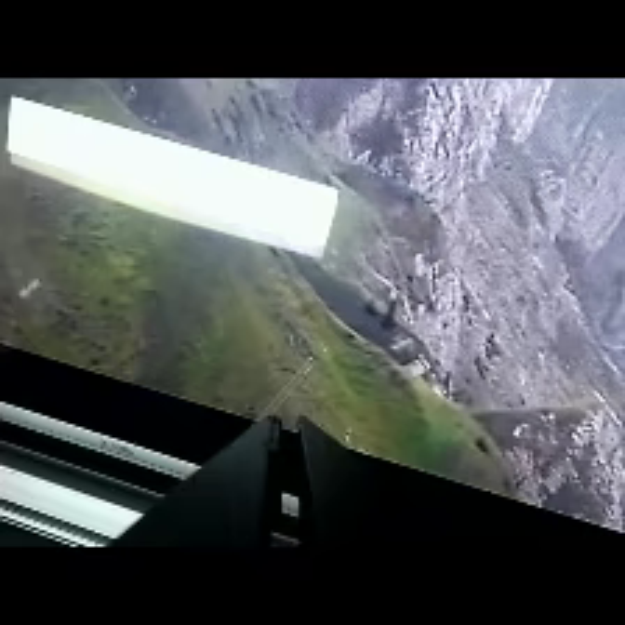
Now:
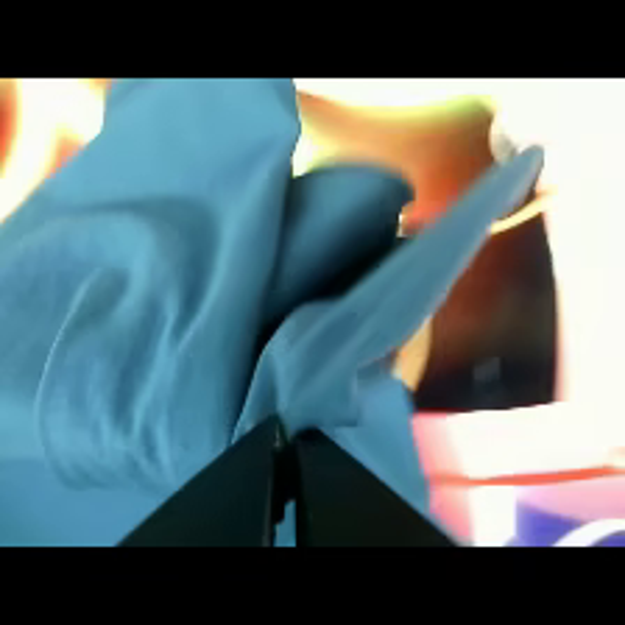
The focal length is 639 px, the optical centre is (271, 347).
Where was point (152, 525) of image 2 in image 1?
on the gripper
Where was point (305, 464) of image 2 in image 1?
on the gripper
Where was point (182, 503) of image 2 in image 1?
on the gripper
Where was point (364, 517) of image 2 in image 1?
on the gripper
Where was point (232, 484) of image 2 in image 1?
on the gripper
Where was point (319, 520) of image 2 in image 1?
on the gripper
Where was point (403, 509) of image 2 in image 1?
on the gripper
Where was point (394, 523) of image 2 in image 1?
on the gripper
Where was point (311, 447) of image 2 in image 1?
on the gripper
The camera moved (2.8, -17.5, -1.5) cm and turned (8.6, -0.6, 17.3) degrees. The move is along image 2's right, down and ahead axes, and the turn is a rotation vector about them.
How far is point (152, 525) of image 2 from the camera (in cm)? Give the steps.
Match in image 1: it moves with the camera, so can't triangulate
Depth ~ 10.6 cm
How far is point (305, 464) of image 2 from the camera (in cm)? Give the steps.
Match in image 1: it moves with the camera, so can't triangulate
Depth ~ 13.3 cm
